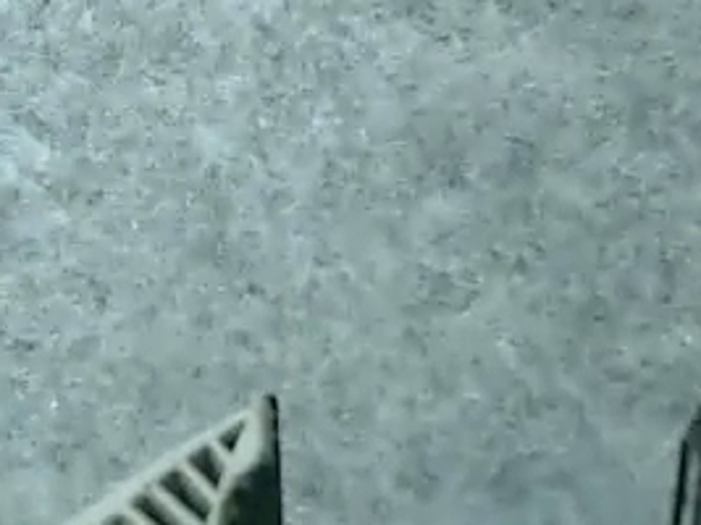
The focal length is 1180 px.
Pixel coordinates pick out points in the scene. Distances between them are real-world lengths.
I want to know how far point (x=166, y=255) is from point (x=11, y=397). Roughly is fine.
30 mm
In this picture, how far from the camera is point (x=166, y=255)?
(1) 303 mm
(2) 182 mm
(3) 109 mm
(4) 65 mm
2
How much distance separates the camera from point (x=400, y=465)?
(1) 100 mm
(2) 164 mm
2
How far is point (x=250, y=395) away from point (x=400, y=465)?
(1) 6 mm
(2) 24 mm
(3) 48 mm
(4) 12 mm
2
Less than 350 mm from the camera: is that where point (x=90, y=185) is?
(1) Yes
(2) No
1
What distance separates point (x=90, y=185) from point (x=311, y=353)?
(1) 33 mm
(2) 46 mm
2
